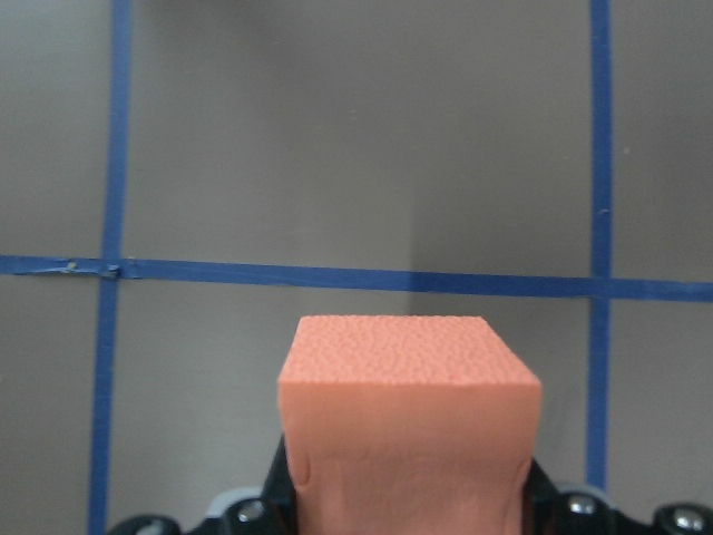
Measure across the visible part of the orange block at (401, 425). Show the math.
Physical size ≈ 6.1 cm
Edges: (283, 425), (536, 425)
Apparent size = 536 - 283 = 253 px
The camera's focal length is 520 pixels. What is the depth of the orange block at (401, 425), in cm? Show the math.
Distance from the camera = focal length · physical size / apparent size = 520 · 6.1 / 253 = 12.5 cm
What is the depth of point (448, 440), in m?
0.12
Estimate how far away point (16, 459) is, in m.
0.26
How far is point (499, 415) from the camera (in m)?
0.12
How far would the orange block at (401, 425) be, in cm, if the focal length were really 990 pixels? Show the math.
Distance from the camera = focal length · physical size / apparent size = 990 · 6.1 / 253 = 23.9 cm
